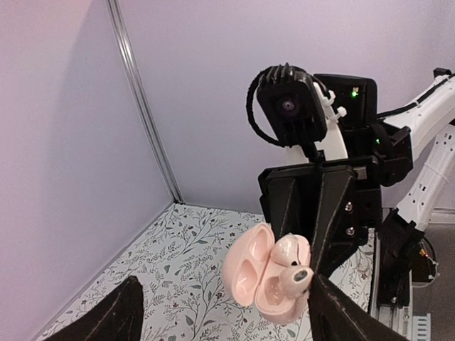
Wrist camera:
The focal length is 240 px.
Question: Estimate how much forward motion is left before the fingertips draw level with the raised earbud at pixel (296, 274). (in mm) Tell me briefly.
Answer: 7 mm more.

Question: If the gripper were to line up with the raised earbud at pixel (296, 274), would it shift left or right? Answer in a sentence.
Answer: I'd say right.

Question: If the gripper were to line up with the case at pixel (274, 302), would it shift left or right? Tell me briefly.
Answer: The case at pixel (274, 302)? right.

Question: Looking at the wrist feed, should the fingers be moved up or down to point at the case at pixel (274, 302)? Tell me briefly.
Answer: Down.

